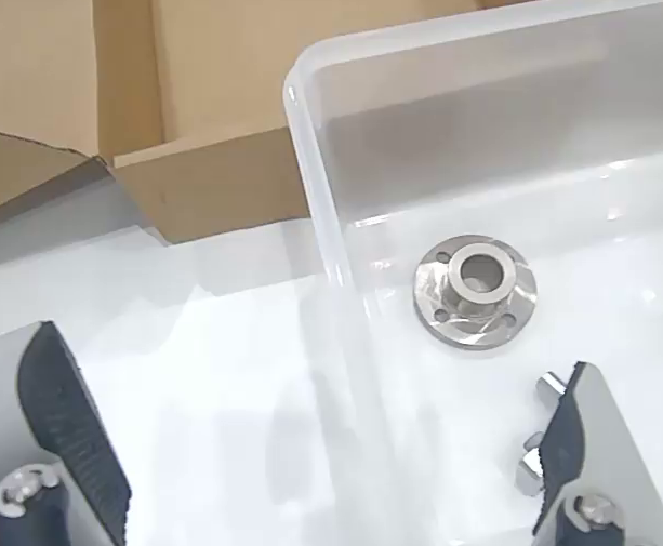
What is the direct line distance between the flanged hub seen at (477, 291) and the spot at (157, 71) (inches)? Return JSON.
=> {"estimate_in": 9.0}
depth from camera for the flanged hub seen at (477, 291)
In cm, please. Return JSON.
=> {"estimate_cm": 24.4}
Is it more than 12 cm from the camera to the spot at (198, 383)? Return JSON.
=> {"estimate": true}
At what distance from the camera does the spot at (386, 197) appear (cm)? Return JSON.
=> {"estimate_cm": 26.8}
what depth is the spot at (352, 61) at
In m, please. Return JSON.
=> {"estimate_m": 0.201}
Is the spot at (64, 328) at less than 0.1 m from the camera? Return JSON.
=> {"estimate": false}
